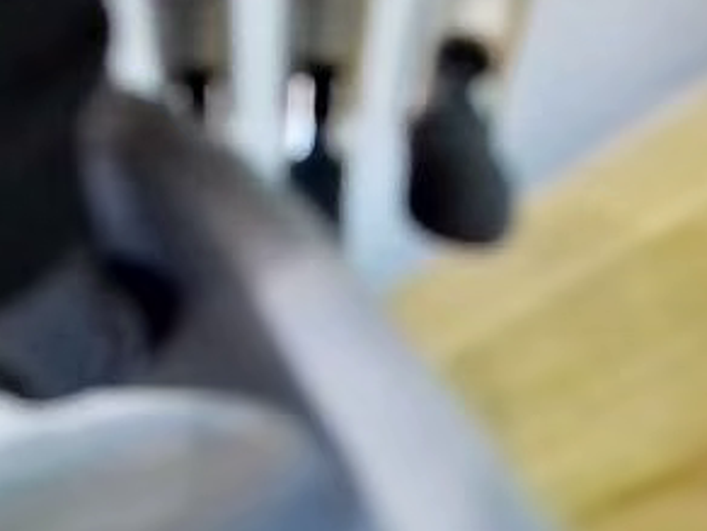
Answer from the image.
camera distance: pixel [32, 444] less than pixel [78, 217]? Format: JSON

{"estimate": false}

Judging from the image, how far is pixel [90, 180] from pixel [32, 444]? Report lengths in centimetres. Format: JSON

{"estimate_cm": 5.2}

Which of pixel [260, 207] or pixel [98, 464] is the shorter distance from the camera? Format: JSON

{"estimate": "pixel [260, 207]"}

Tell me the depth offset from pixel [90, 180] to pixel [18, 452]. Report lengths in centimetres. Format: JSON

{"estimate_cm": 3.0}

